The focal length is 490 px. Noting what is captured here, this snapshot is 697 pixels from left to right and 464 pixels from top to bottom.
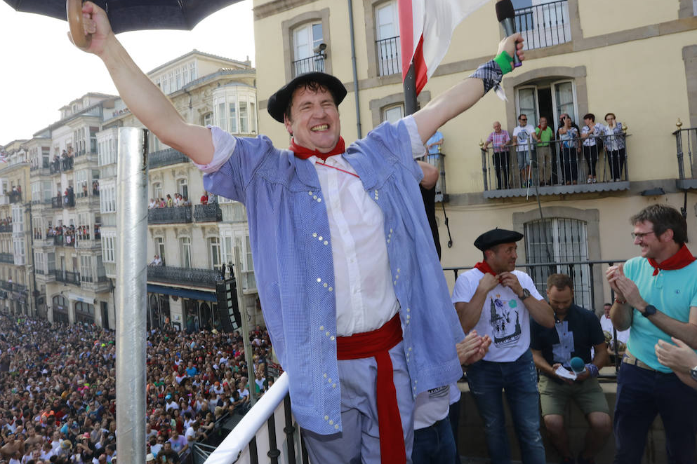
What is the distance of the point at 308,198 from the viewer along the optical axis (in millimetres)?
1722

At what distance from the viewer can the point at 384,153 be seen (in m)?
1.89

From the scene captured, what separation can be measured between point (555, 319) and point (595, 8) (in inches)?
390

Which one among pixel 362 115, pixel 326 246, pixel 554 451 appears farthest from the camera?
pixel 362 115

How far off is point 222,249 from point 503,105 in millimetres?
16410

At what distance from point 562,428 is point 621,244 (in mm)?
8743

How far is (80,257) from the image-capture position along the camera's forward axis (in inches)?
1527

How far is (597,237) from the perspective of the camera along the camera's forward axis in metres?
11.4

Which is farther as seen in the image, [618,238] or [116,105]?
[116,105]

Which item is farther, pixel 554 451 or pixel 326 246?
pixel 554 451

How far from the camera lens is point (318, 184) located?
1.75m

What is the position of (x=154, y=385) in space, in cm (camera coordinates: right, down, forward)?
(-593, 465, 1545)

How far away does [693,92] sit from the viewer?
10488mm

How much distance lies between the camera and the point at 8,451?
36.9ft

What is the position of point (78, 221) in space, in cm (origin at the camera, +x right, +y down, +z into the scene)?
(-2148, -94, 3923)

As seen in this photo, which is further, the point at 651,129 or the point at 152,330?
the point at 152,330

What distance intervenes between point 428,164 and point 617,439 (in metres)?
2.24

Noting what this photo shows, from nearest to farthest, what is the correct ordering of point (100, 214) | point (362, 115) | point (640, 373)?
point (640, 373) → point (362, 115) → point (100, 214)

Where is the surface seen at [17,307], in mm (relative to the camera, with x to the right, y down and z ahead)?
(-32652, 7339, 49171)

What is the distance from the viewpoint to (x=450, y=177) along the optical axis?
42.3 feet

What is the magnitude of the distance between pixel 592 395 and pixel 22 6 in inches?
169

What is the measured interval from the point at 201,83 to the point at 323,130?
25814 millimetres

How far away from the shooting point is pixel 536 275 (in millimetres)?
12273
